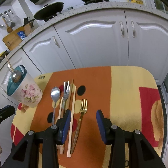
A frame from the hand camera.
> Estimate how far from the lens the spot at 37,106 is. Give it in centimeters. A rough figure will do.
Looks like 26cm.
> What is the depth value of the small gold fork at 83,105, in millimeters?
204mm or so.
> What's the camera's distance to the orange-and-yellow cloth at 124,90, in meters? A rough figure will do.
It's about 0.20m away.
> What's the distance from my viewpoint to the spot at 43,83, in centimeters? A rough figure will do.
It's roughly 34cm from the lens.
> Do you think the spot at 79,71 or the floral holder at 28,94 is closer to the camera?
Pretty sure it's the floral holder at 28,94.
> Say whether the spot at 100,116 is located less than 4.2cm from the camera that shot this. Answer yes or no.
No
